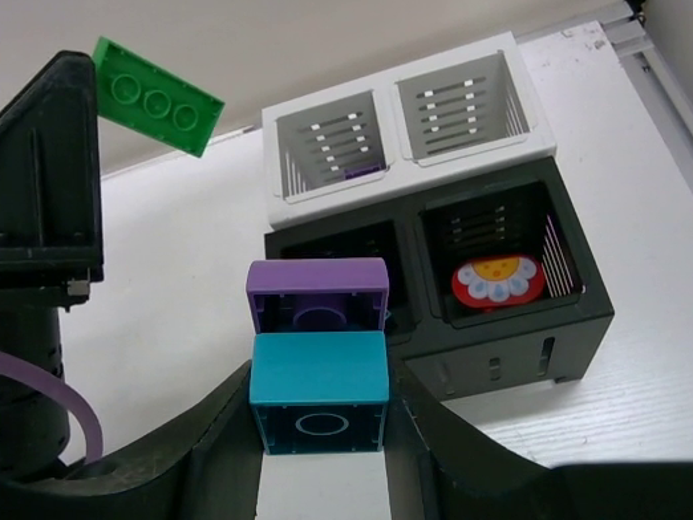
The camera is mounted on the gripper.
Which of the two, the green lego at pixel (142, 97) or the purple lego at pixel (298, 296), is wider in reality?
the green lego
Should the green lego at pixel (142, 97) go down or up in the frame in order to reach the purple lego at pixel (298, 296)?
down
left or right: which way should the green lego at pixel (142, 97) move to be centred horizontally in the shot?
right
With the purple lego at pixel (298, 296) as the goal, is the required motion of the green lego at pixel (142, 97) to the left or to the right in the image?
right
If the gripper picked up the purple lego at pixel (298, 296), would it bring it closer to the camera or farther from the camera to place it at the green lego at pixel (142, 97)?
farther
